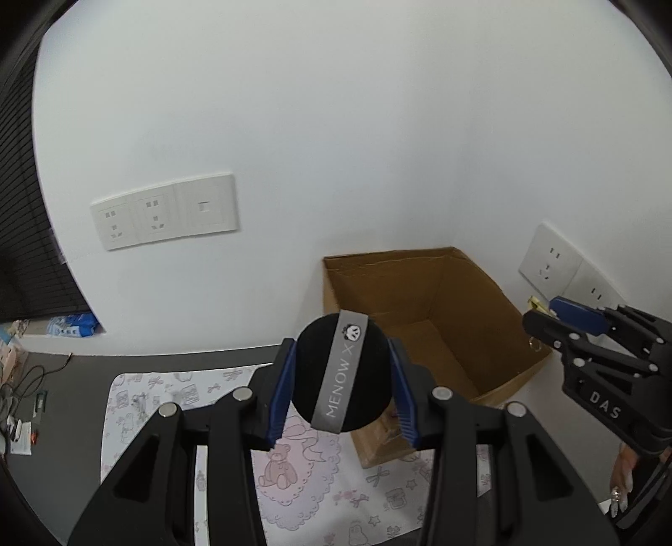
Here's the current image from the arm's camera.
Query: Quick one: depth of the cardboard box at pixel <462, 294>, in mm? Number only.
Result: 471
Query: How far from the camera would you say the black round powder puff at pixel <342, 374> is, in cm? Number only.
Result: 10
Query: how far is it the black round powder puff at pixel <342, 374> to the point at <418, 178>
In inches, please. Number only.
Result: 14
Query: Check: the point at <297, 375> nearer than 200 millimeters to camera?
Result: yes
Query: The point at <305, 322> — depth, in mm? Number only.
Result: 515
